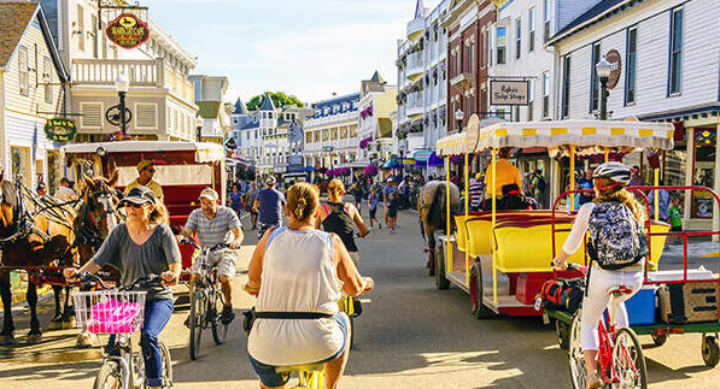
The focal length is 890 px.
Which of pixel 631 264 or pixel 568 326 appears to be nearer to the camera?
pixel 631 264

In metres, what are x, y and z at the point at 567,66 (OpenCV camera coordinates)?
(7.94, -4.87, 34.14)

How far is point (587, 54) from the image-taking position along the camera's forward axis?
31900 millimetres

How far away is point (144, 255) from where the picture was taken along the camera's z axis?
6.58 metres

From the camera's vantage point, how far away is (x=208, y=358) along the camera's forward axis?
9.58m

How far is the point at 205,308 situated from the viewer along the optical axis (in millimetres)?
10097

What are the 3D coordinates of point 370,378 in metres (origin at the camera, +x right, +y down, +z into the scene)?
(0.11, 1.77, 8.46)

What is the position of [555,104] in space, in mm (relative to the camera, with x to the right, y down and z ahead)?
(7631, -3511, 34772)

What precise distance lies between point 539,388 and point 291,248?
3.90 m

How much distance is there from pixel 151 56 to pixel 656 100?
2545 centimetres

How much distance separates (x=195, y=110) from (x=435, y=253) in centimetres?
3368

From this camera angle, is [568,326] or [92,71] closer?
[568,326]

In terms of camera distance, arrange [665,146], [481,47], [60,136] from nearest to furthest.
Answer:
1. [665,146]
2. [60,136]
3. [481,47]

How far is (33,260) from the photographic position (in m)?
10.6

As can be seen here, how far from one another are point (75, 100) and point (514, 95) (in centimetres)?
1588

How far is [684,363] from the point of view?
29.3 feet

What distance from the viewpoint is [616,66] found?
92.7 feet

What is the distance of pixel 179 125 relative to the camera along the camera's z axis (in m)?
41.3

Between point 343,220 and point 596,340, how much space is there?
15.2 feet

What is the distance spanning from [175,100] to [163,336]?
29733 mm

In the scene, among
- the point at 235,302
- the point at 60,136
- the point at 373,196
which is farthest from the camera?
the point at 373,196

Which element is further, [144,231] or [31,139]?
[31,139]

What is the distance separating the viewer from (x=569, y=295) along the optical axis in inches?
340
